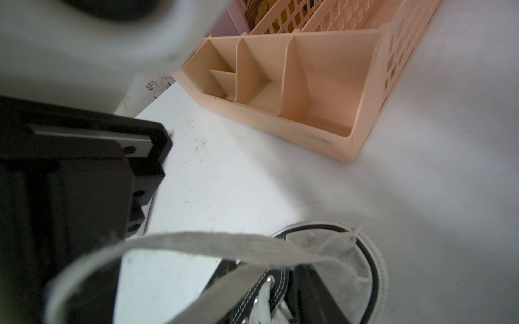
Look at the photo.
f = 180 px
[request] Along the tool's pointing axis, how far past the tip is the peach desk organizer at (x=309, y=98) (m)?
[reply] To be level with the peach desk organizer at (x=309, y=98), the gripper must still advance 0.18 m.
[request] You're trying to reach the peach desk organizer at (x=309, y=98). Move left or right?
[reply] To grasp the peach desk organizer at (x=309, y=98), the jaws have to slide right.
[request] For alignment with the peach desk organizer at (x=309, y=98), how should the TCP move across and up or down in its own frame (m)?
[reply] The sideways and vertical offset from the gripper's axis to the peach desk organizer at (x=309, y=98) is 0.06 m right and 0.05 m up.
